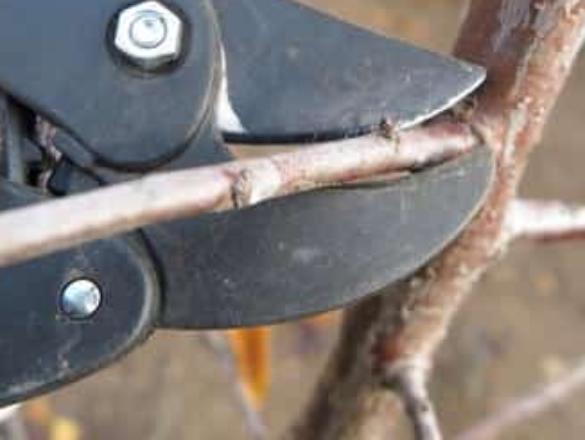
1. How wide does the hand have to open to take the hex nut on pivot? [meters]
0.010
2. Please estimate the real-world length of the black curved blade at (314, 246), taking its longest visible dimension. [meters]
0.051
